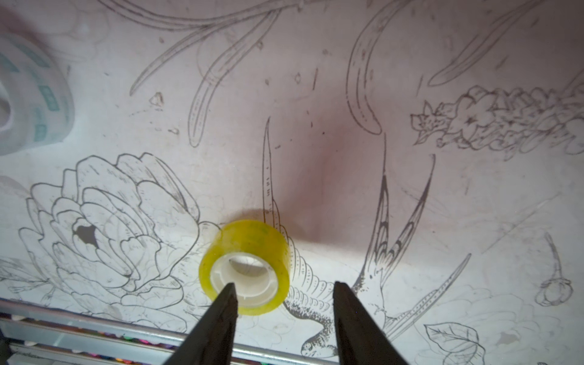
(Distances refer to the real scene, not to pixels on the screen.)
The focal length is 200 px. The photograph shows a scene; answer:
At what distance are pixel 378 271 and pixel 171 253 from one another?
12.6 centimetres

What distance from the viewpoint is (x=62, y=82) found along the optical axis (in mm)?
92

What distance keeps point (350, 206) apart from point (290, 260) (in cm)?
4.3

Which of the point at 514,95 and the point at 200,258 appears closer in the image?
the point at 514,95

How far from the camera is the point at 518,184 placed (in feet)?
0.323

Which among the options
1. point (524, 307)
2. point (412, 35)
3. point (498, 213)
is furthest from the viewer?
point (524, 307)

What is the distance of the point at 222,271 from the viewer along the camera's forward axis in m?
0.102

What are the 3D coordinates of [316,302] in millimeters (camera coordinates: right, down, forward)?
(19, 75, 134)

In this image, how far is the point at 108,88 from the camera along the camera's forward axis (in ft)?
0.303

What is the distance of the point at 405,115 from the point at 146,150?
12.3 cm

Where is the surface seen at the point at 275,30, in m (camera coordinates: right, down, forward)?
(-0.004, -0.055, 0.081)

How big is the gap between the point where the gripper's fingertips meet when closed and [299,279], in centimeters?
3.4

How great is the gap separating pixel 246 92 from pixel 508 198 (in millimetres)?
135

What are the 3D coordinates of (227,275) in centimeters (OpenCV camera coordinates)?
(-3.0, 4.6, 10.5)

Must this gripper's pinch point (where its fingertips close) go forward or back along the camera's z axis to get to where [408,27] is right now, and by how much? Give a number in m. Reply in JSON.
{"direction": "back", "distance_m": 0.017}

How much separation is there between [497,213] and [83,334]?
289 mm

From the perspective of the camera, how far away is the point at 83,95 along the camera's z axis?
3.71 inches

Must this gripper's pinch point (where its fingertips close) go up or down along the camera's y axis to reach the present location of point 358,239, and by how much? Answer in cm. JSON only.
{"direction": "up", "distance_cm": 1.9}

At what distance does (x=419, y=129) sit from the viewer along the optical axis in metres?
0.092

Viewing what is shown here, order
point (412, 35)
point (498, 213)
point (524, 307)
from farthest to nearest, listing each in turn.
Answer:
point (524, 307) → point (498, 213) → point (412, 35)

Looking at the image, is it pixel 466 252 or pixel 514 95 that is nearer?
pixel 514 95

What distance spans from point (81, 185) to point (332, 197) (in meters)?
0.136

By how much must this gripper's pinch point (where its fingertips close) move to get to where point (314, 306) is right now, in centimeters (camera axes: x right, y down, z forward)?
(1.8, 2.8, 4.0)

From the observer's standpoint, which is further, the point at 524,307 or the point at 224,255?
the point at 524,307

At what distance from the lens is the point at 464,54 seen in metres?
0.081

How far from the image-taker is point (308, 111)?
0.092 meters

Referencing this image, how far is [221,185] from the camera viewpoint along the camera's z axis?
0.351 ft
